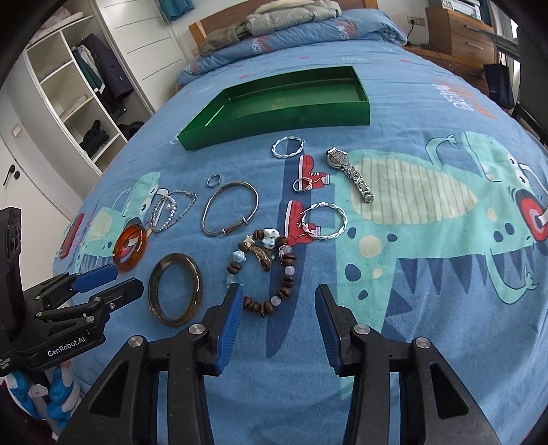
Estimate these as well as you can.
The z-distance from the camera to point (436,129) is 7.7in.
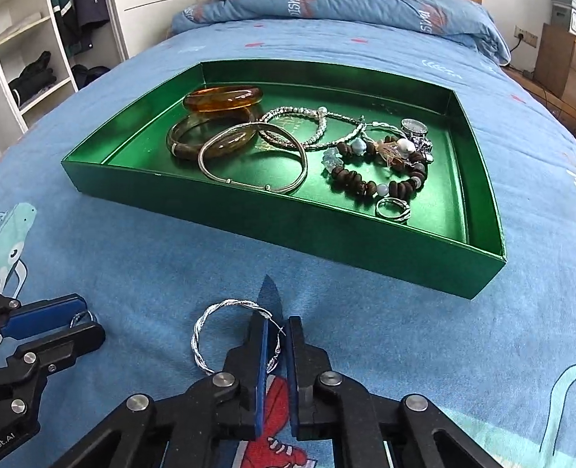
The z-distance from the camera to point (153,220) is 6.3in.
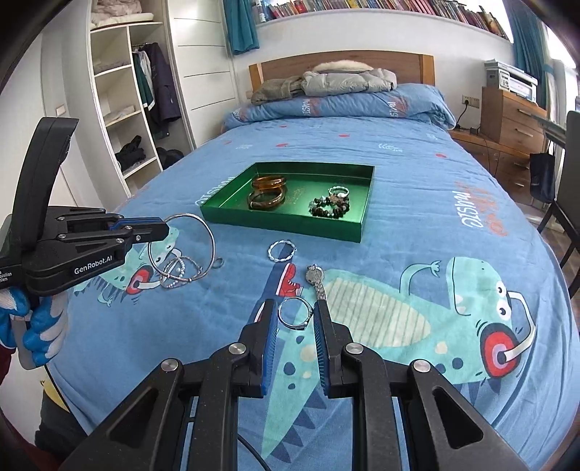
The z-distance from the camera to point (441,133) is 34.6in.
